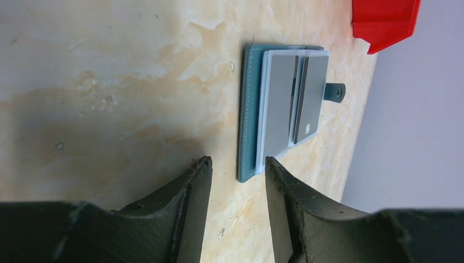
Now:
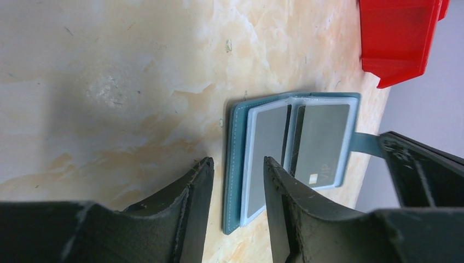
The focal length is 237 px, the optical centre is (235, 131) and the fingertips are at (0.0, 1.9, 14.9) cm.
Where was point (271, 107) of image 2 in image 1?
[282, 53]
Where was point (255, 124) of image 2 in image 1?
[270, 67]
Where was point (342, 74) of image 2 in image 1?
[336, 37]
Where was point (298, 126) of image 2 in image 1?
[301, 79]
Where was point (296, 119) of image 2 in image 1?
[302, 72]
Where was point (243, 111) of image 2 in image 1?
[257, 53]
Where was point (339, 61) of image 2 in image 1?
[333, 23]
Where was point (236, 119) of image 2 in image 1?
[251, 61]
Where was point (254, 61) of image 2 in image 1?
[260, 5]
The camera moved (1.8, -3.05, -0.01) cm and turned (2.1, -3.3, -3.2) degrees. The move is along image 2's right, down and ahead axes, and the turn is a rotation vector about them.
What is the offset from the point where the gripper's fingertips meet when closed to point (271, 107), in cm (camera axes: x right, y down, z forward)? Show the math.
Same point in image 1: (282, 53)
Lens distortion: small
Without the rotation = (282, 53) rotated by (-2.1, 3.3, 3.2) degrees = (300, 65)
Disparity in y = 65 - 107 = -42 px
Pixels from centre = 65 - 131 = -66 px
Depth = (focal length × move down - pixels from centre × move ahead) / disparity = (237 × (-3.05) - (-66) × (-0.01)) / (-42) = (-722.85 - 0.66) / (-42) = -723.51 / (-42) = 17.2 cm
Right of the camera = (x - centre x) × depth / focal length = (271 - 235) × 17.2 / 237 = 2.6 cm
Down from the camera = (y - centre y) × depth / focal length = (107 - 131) × 17.2 / 237 = -1.7 cm
Offset = (right, down, depth) - fingertips = (2.6, -1.7, 17.2) - (0.0, 1.9, 14.9) = (2.6, -3.6, 2.3) cm
Between the fingers? no
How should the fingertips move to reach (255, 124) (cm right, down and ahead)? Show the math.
Same point in image 1: (270, 67)
Lens distortion: small
Without the rotation = (270, 67) rotated by (-2.1, 3.3, 3.2) degrees = (287, 78)
Disparity in y = 78 - 124 = -46 px
Pixels from centre = 78 - 131 = -53 px
Depth = (focal length × move down - pixels from centre × move ahead) / disparity = (237 × (-3.05) - (-53) × (-0.01)) / (-46) = (-722.85 - 0.53) / (-46) = -723.38 / (-46) = 15.7 cm
Right of the camera = (x - centre x) × depth / focal length = (255 - 235) × 15.7 / 237 = 1.3 cm
Down from the camera = (y - centre y) × depth / focal length = (124 - 131) × 15.7 / 237 = -0.5 cm
Offset = (right, down, depth) - fingertips = (1.3, -0.5, 15.7) - (0.0, 1.9, 14.9) = (1.3, -2.4, 0.8) cm
Between the fingers? no
